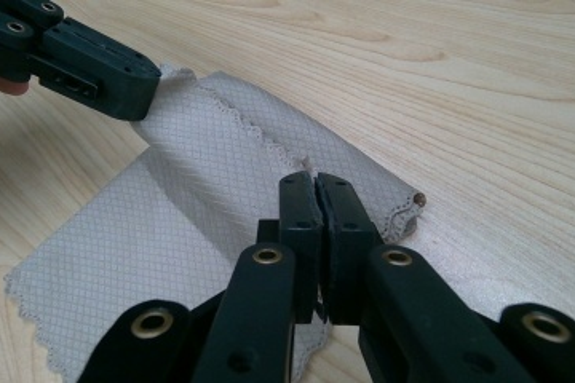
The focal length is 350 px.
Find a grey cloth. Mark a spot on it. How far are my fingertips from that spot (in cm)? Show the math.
Where the fingertips would meet: pixel (310, 218), depth ≈ 11.2 cm
Grey cloth: pixel (150, 243), depth ≈ 15.8 cm
Forward = object depth - fingertip depth = 15.8 - 11.2 = 4.6 cm
Right of the fingertips ≈ -6.9 cm
Down from the fingertips ≈ 1.5 cm
Straight-line distance = sqrt(forward^2 + right^2 + down^2) = sqrt(4.6^2 + (-6.9)^2 + 1.5^2) = 8.4 cm
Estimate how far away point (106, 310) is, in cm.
14.4
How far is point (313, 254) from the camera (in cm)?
7.7
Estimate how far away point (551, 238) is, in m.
0.126
